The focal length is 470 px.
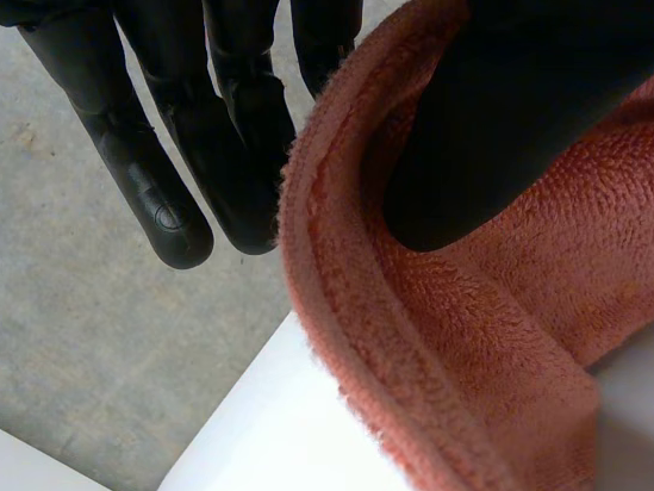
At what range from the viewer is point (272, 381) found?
54.7 cm

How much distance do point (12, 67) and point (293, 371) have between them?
1.638 ft

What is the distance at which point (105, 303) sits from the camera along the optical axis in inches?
23.87

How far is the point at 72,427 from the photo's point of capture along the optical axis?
0.606m

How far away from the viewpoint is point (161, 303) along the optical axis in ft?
2.058

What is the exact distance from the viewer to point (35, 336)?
58.5 cm

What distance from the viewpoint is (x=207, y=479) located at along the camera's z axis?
1.662ft

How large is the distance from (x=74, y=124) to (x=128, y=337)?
0.285 m

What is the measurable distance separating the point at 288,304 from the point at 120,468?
1.073 feet

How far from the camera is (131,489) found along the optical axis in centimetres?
63.1

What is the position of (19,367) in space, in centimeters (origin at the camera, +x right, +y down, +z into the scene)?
(-39.9, 15.9, 58.3)

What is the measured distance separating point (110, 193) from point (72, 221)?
59 mm

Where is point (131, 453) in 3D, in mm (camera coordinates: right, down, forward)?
(-272, 291, 630)

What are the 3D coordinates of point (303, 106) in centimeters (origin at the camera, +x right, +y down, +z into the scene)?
(-3.4, -19.6, 66.6)

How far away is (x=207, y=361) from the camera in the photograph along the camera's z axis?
65.0cm

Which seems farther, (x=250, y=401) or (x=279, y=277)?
(x=279, y=277)

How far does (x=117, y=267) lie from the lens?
0.607 m

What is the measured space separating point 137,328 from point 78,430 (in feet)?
0.526

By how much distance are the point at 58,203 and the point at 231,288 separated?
24.8 cm
